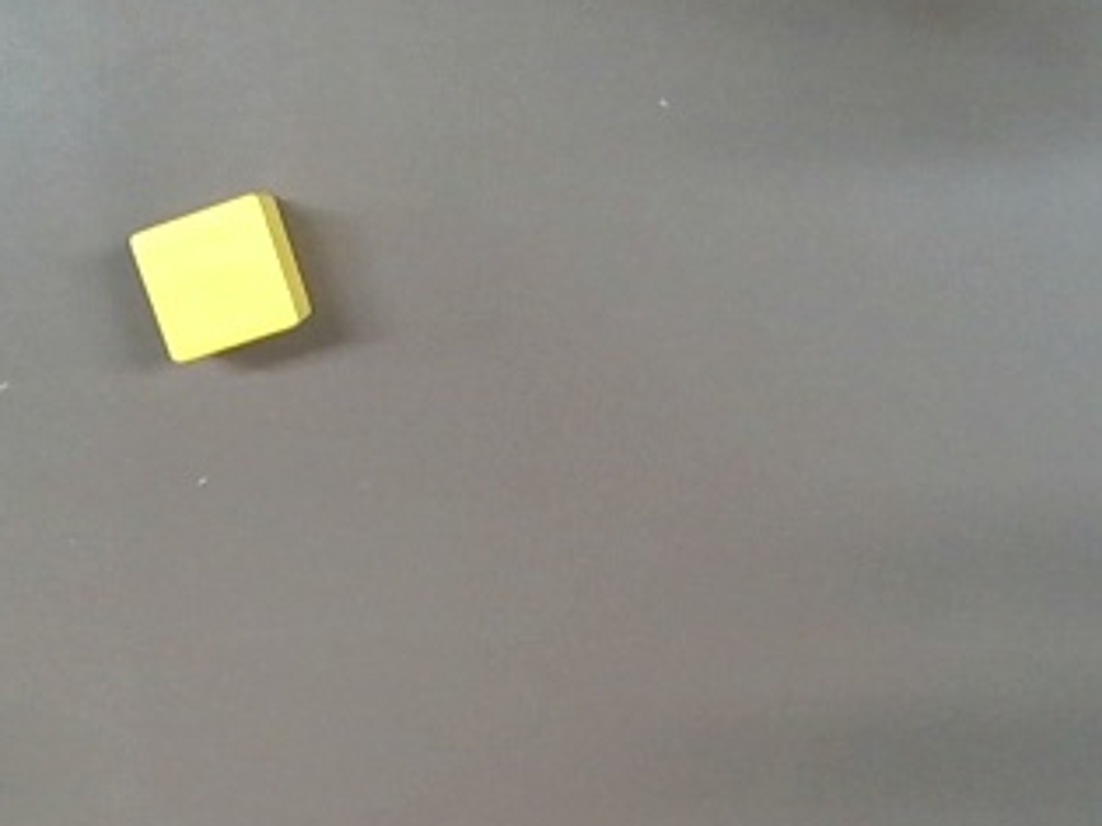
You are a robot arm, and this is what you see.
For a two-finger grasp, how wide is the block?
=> Looks like 5.8 cm.
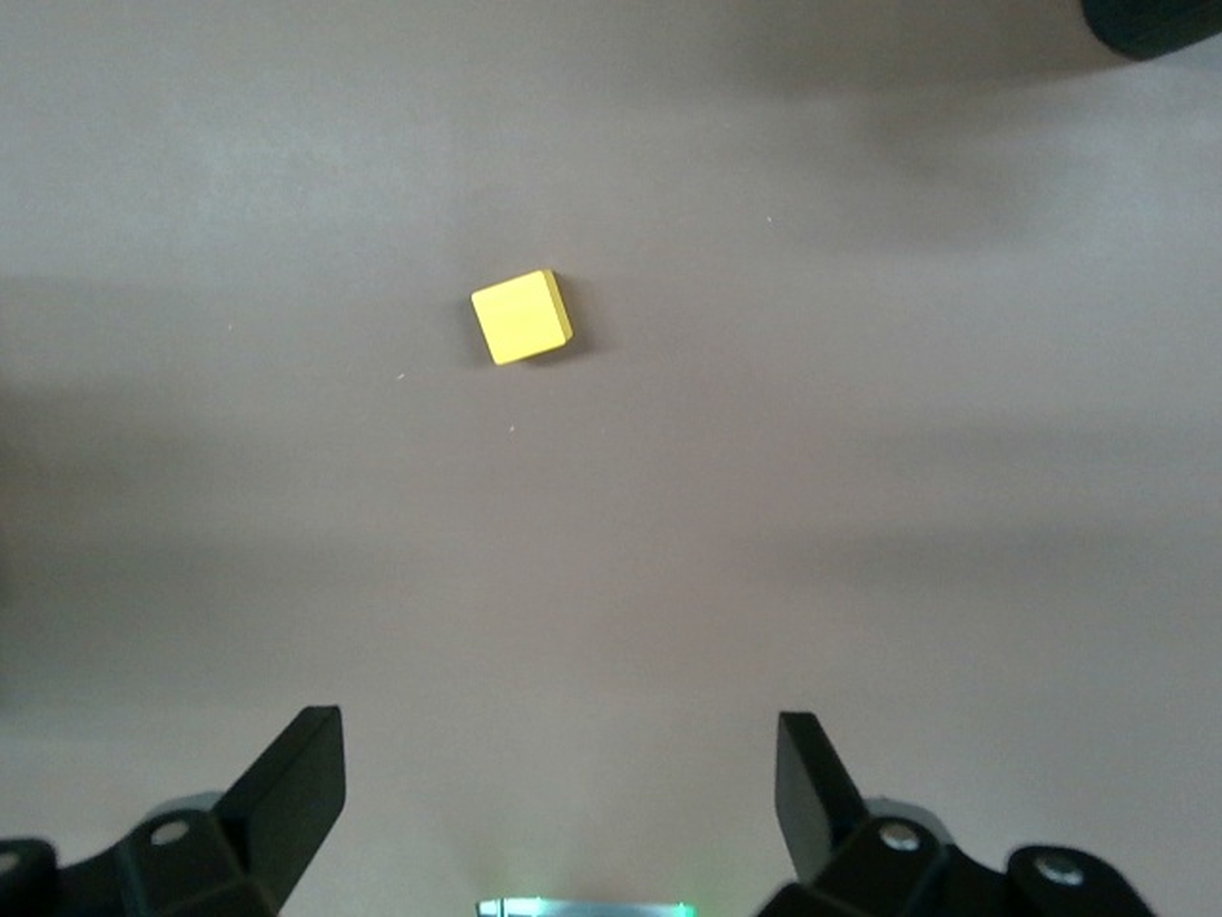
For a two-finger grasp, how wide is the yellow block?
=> Looks like 5.6 cm.
